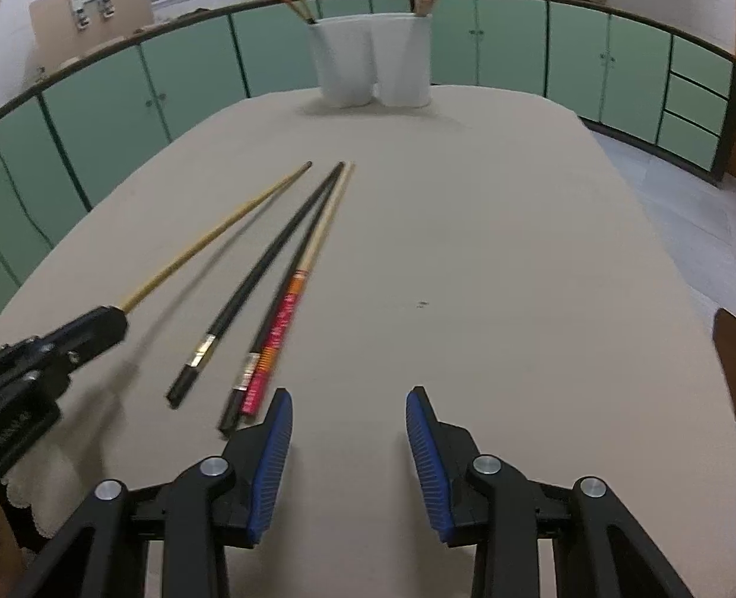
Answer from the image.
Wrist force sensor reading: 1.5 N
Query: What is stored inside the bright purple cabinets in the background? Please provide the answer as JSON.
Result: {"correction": "The cabinets in the background are green, not purple.", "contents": "not visible, as the cabinets are closed"}
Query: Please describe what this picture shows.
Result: The picture shows a robot gripper facing a pale tabletop with several thin sticks lying on it, another gripper holding a stick at the left, and white containers at the far end of the table.
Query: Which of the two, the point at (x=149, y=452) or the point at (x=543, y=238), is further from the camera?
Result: point at (x=543, y=238)
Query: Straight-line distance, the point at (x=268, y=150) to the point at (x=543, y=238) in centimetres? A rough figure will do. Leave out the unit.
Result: 28
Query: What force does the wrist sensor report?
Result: 1.5 N
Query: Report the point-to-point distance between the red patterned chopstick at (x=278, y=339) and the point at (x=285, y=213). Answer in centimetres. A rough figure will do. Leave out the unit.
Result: 12
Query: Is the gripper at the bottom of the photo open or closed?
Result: Open
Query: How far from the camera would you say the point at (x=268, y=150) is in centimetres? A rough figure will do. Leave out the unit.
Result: 35
